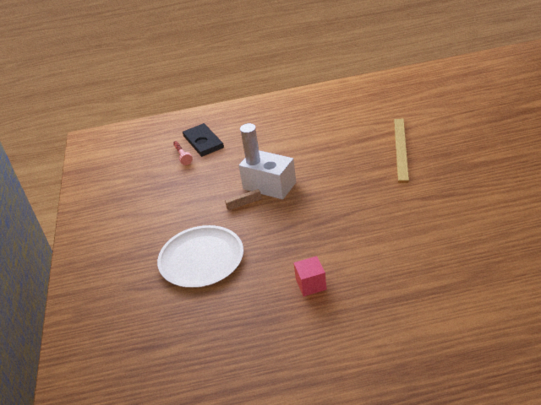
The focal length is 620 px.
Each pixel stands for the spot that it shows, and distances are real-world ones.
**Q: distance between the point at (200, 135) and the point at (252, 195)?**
~22.9 centimeters

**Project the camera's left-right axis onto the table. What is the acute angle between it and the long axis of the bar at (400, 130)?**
~83 degrees

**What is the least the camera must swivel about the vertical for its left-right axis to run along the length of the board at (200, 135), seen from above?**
~61 degrees

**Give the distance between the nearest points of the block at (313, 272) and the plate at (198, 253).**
~8.9 centimeters

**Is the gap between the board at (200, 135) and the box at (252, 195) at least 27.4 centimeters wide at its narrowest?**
No

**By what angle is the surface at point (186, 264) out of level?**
~0 degrees

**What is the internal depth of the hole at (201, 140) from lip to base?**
~0.6 centimeters

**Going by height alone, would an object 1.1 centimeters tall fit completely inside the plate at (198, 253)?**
No

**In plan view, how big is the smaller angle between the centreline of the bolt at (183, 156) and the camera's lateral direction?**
~65 degrees

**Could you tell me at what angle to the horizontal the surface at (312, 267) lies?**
~0 degrees

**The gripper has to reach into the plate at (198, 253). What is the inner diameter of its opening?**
~12.3 centimeters

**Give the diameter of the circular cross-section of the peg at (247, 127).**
~2.5 centimeters

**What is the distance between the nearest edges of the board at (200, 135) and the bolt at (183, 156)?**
~1.9 centimeters

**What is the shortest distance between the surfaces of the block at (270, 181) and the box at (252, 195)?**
~0.7 centimeters

